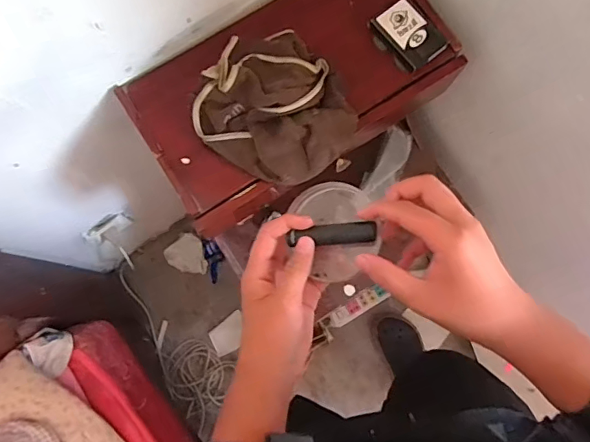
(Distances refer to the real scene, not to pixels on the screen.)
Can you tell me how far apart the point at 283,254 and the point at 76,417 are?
0.595 m

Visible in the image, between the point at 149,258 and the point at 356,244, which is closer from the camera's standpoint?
the point at 356,244

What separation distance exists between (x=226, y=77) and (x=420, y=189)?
0.315 metres

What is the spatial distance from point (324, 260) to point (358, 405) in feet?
2.975

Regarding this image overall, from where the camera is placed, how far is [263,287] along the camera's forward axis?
0.415m

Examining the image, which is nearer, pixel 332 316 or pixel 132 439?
pixel 132 439

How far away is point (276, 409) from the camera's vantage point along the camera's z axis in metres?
0.402

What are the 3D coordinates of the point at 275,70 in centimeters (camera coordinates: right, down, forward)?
(-2.4, -18.2, 59.6)

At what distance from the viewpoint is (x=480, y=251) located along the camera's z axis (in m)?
0.361

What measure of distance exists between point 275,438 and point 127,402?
1.972 feet

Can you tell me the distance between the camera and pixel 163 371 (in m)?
1.242

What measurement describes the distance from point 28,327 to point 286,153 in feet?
1.836

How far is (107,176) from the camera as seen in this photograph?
2.773 ft

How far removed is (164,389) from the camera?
4.030 feet

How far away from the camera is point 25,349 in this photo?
81.7 cm

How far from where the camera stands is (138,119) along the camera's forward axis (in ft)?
2.080

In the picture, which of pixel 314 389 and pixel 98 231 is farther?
pixel 314 389

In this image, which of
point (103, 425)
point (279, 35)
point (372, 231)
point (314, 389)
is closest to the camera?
point (372, 231)

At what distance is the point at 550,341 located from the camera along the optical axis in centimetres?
34.3

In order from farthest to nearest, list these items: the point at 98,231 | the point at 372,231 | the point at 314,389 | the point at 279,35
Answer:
the point at 314,389 > the point at 98,231 > the point at 279,35 > the point at 372,231

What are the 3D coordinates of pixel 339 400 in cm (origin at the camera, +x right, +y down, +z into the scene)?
(11.0, 44.9, 123.3)

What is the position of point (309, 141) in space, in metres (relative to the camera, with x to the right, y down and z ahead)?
(0.018, -0.096, 0.598)

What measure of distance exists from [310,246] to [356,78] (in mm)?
359
